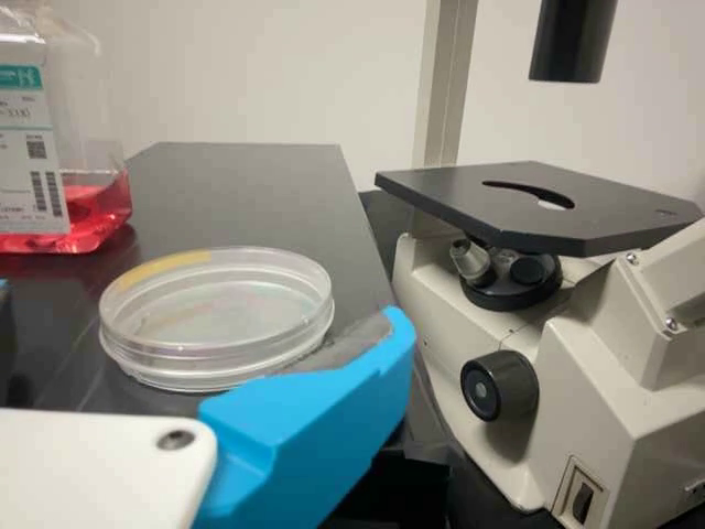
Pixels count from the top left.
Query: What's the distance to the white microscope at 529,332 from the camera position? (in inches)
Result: roughly 13.2 inches
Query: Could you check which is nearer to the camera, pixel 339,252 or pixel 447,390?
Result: pixel 339,252
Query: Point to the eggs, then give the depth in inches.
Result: I don't see the eggs anywhere in the frame.
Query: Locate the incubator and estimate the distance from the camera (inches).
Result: I can't see the incubator here.
